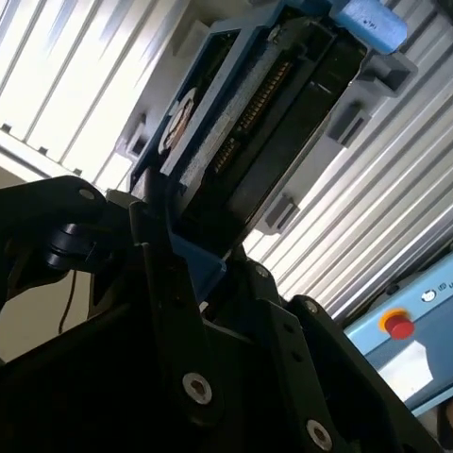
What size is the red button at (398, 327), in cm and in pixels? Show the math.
True size ~ 2.7 cm
Edges: (390, 335), (407, 319)
Size in pixels = sqrt((407 - 390)**2 + (335 - 319)**2) = 23 px
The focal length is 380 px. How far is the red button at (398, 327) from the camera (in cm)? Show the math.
Distance = focal length * true size / size in pixels = 380 * 2.7 / 23 = 44.6 cm
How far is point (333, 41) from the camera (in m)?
0.11
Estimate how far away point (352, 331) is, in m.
0.46
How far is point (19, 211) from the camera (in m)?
0.09
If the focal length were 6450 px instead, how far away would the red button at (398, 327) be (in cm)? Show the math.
Distance = focal length * true size / size in pixels = 6450 * 2.7 / 23 = 757.2 cm
